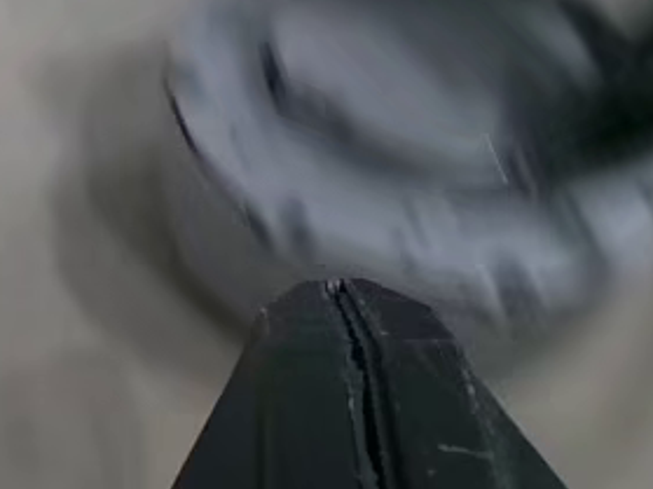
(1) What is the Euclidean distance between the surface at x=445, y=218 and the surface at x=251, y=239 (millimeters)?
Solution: 31 millimeters
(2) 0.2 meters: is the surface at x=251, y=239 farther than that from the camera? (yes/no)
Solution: no
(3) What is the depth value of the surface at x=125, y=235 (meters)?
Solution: 0.178 meters
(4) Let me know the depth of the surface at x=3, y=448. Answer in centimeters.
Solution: 14.5 centimeters
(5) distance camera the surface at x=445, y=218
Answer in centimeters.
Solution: 15.0 centimeters
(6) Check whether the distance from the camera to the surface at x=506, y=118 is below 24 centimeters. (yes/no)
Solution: yes
